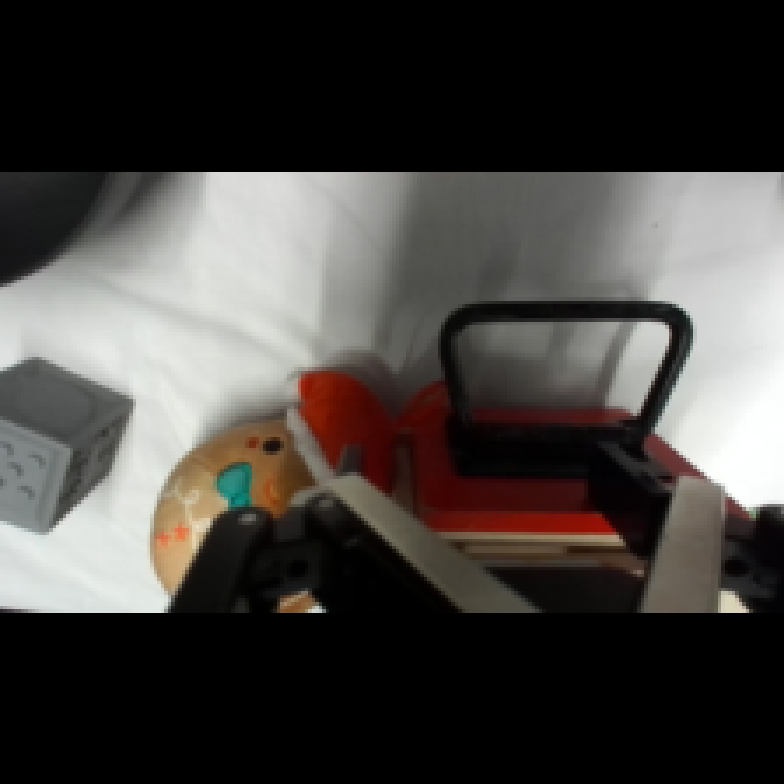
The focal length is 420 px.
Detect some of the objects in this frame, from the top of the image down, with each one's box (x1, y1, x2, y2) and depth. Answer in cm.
1. black round object: [0, 172, 140, 284], 19.2 cm
2. gray cube: [0, 360, 133, 536], 19.5 cm
3. gingerbread plush toy: [150, 371, 396, 595], 17.6 cm

